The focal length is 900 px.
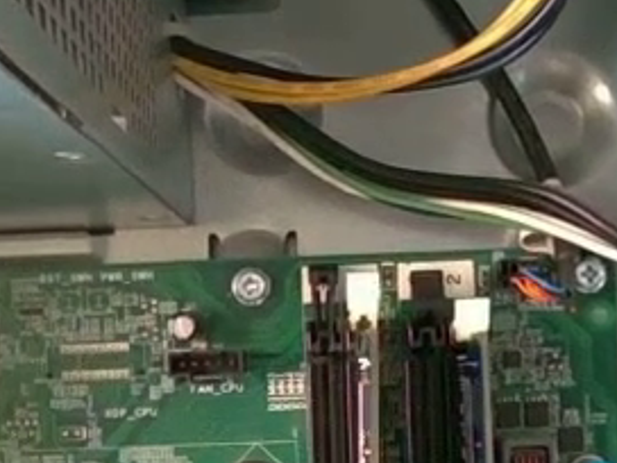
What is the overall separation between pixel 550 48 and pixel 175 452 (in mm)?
125

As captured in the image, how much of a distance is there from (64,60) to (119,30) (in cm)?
3.3

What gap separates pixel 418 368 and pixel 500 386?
2.3 cm

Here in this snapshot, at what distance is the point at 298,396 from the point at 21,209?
0.068m

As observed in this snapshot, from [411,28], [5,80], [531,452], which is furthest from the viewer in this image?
[411,28]

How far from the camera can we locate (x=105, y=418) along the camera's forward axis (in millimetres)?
192

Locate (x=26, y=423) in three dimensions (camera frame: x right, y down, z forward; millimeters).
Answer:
(-61, 42, 193)

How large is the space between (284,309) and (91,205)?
0.048 meters

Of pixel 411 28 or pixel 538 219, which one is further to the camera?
pixel 411 28

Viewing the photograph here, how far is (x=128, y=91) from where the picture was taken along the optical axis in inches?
5.76

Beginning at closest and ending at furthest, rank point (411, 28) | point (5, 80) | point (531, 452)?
point (5, 80), point (531, 452), point (411, 28)

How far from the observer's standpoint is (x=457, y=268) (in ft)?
0.644

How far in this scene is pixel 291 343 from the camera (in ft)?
0.634

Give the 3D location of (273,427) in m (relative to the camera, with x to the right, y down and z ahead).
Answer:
(-0.008, 0.042, 0.191)

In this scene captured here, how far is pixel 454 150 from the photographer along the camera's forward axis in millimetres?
209

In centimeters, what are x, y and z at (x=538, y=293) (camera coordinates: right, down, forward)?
(4.7, 1.3, 18.3)

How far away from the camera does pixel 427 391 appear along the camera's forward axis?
179 millimetres

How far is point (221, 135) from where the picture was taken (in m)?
0.209

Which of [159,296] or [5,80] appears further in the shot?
[159,296]

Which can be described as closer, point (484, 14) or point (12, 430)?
point (12, 430)

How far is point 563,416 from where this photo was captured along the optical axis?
0.190 m

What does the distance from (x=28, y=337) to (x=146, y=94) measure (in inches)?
2.62

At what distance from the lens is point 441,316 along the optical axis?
0.181 metres
